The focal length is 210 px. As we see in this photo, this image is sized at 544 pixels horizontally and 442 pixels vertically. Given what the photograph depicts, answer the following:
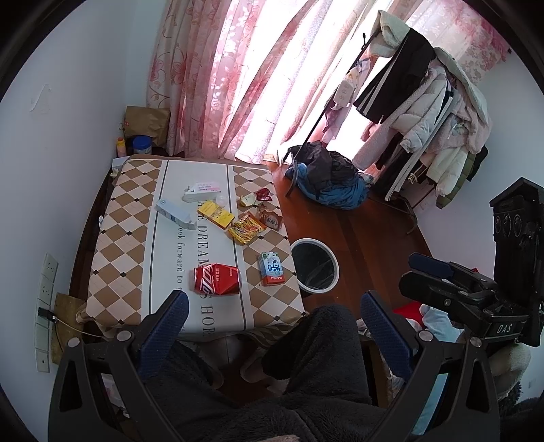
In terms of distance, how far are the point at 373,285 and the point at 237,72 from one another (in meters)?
1.538

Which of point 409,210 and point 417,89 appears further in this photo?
point 409,210

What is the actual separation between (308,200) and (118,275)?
1.299 metres

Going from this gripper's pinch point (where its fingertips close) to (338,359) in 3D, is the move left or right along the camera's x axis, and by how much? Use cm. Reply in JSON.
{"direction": "right", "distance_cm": 14.7}

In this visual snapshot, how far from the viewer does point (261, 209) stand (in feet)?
2.150

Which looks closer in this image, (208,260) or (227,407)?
(227,407)

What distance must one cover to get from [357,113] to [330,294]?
1.293 meters

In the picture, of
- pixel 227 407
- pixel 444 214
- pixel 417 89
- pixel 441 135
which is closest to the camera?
pixel 227 407

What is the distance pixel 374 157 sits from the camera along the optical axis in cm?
120.5

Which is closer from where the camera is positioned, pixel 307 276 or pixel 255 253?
pixel 255 253

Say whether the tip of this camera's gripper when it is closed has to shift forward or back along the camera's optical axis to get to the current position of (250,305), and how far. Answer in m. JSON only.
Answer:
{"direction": "forward", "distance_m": 0.357}

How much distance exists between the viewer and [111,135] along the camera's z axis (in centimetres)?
83.2

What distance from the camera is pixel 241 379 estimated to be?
0.702 m

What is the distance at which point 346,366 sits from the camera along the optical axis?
37.5 cm

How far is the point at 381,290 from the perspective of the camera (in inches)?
49.20

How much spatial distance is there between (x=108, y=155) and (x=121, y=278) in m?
0.930

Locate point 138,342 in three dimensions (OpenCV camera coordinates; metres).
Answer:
(-0.055, 0.045, 0.062)

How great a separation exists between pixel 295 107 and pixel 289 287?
3.681 feet

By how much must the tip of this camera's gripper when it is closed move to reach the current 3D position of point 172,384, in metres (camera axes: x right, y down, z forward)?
(-0.175, 0.233, 0.127)

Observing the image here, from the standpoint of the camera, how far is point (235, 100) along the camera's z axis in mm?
1035

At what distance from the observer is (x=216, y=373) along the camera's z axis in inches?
25.00

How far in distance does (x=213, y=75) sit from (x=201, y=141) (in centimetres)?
41.2

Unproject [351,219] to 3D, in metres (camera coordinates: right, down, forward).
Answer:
(0.603, -0.084, 1.542)

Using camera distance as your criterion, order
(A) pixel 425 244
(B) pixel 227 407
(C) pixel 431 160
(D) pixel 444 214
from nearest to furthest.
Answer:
(B) pixel 227 407 < (C) pixel 431 160 < (D) pixel 444 214 < (A) pixel 425 244

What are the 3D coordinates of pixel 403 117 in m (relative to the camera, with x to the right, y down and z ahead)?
(0.755, -0.654, 0.908)

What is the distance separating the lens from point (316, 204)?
1487mm

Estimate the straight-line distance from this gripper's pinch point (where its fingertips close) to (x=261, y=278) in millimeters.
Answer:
421
